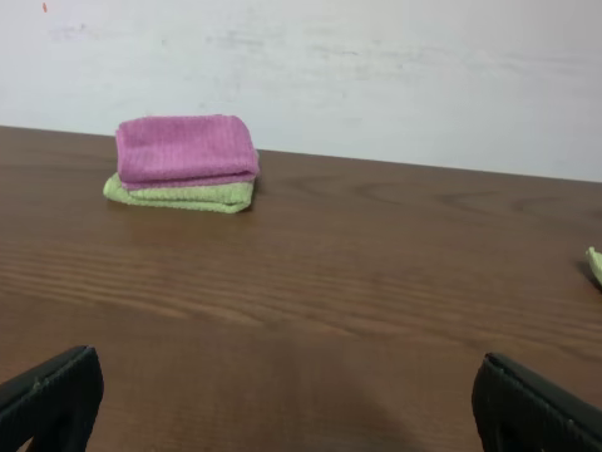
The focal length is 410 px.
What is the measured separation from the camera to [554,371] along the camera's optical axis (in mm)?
311

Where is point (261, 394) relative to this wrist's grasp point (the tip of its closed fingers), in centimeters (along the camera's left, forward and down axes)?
(2.2, 17.8, 8.0)

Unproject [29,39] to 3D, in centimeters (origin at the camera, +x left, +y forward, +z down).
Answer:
(40.7, 58.9, -27.9)

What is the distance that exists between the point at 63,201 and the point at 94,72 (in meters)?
0.262

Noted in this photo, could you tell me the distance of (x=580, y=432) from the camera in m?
0.064

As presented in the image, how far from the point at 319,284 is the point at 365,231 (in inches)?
4.25

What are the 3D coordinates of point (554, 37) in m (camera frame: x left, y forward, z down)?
(-0.339, 0.554, -0.253)

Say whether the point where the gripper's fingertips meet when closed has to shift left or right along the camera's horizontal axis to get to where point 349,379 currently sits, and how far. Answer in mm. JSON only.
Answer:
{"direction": "right", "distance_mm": 39}

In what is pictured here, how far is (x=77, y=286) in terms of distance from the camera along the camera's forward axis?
34.2 cm

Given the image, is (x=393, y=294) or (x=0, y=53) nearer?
(x=393, y=294)

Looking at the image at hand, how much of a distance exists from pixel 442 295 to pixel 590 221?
27.8 centimetres

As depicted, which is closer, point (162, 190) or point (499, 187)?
point (162, 190)

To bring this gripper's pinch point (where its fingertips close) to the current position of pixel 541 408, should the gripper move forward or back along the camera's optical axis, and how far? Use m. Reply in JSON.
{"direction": "back", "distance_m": 0.022}

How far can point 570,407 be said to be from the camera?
0.069 metres

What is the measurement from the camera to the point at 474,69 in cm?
58.0

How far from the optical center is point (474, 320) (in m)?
0.349

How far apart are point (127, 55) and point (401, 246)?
1.589ft

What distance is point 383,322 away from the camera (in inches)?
13.36

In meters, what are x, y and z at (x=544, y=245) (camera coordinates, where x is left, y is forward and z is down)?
(-0.269, 0.458, 0.021)

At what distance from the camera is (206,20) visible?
567mm

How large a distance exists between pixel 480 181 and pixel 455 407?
39.4cm

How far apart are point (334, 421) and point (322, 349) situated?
5.8cm

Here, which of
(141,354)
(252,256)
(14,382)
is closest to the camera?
(14,382)

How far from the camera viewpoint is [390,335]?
0.327 meters

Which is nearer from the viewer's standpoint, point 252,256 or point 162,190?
point 252,256

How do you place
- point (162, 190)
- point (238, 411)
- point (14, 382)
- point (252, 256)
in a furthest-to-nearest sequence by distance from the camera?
point (162, 190) → point (252, 256) → point (238, 411) → point (14, 382)

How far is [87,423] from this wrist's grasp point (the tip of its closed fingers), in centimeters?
4.5
